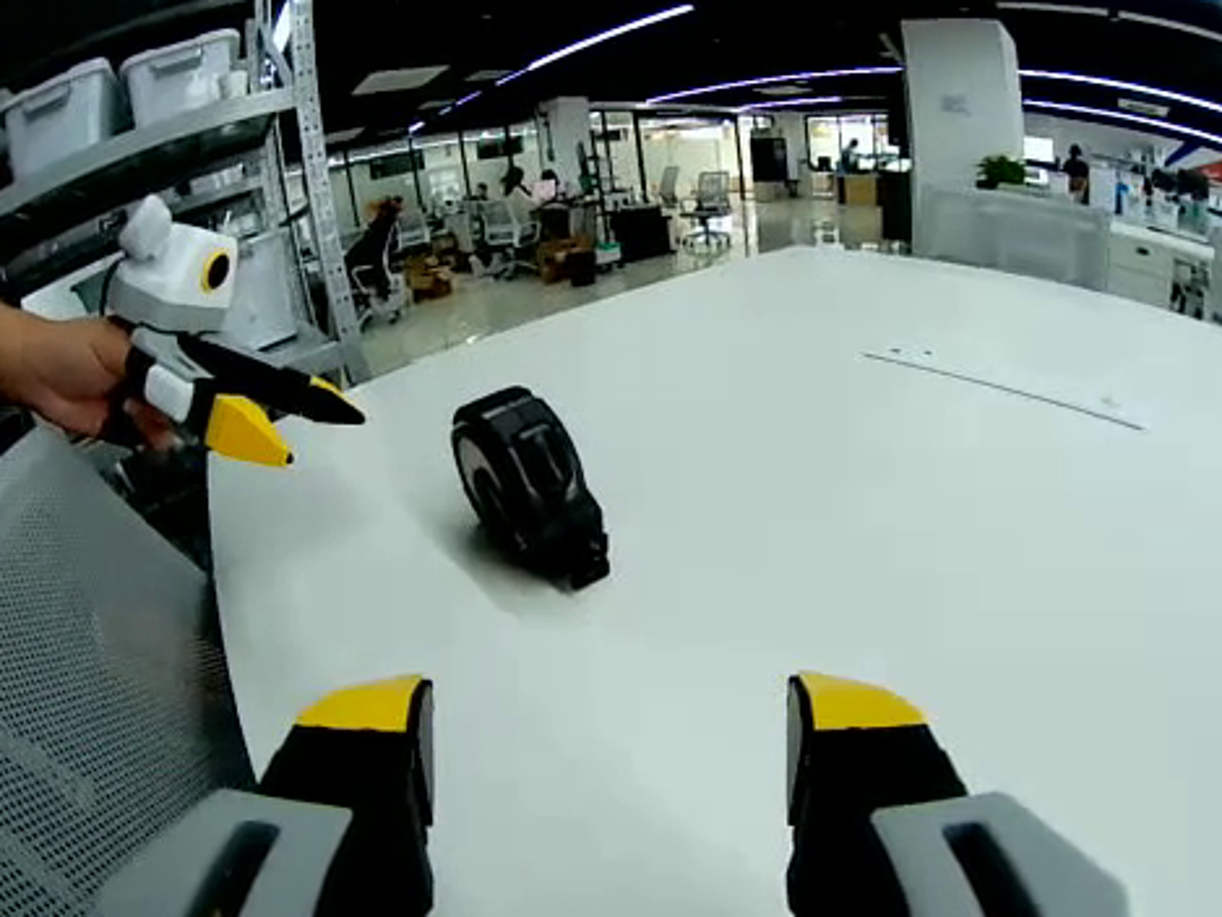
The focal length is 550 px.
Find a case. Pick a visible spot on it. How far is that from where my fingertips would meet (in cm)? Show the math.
Where the fingertips would meet: at (629, 675), depth ≈ 12.5 cm
Case: at (525, 483), depth ≈ 26.1 cm
Forward = object depth - fingertip depth = 26.1 - 12.5 = 13.6 cm
Right of the fingertips ≈ -4.6 cm
Down from the fingertips ≈ -3.3 cm
Total distance = √(forward² + right² + down²) = √(13.6² + (-4.6)² + (-3.3)²) = 14.7 cm
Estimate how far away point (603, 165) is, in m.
5.33
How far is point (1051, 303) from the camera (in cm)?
62.7
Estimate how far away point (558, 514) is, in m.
0.27
